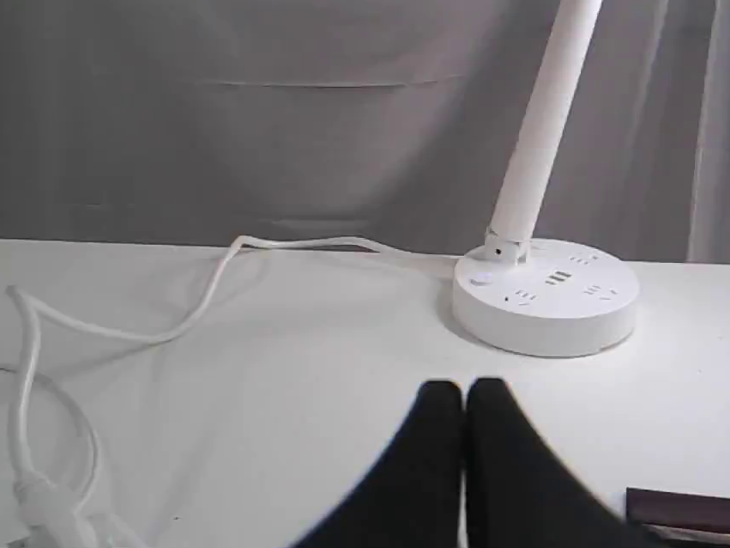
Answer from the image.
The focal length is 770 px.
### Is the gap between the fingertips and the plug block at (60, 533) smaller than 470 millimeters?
Yes.

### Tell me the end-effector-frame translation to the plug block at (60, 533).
Left: 160 millimeters, down: 147 millimeters, forward: 154 millimeters.

